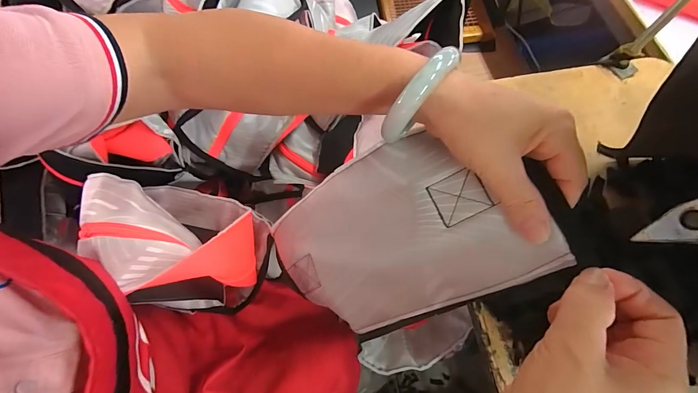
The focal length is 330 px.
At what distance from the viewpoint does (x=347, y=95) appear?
237 millimetres

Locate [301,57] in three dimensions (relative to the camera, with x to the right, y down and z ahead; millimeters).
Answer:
(-32, -95, 227)

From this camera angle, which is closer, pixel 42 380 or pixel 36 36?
pixel 36 36

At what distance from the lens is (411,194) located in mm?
251

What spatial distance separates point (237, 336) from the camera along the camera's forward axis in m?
0.47

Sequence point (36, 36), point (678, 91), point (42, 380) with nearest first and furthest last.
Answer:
point (36, 36), point (42, 380), point (678, 91)

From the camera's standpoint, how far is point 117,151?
16.01 inches

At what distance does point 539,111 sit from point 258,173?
1.417ft

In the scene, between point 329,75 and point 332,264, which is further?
point 332,264

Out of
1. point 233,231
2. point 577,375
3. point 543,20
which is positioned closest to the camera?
point 577,375

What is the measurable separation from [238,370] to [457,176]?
1.335 ft

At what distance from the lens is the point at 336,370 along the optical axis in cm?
49.2

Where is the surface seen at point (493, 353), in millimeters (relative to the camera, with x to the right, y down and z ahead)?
(127, 138, 293)

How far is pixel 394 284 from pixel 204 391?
331mm

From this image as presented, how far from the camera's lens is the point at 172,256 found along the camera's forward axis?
0.33 m

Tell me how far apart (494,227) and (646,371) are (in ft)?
0.33

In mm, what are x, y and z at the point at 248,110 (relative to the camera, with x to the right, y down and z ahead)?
(-85, -73, 284)

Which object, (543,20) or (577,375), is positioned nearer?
(577,375)

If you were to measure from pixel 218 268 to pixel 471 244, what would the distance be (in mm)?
244

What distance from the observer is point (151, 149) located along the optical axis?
1.366ft

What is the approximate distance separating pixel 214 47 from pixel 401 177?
0.17m

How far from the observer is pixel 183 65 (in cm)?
24.5

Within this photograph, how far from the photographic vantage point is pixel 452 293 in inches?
9.66
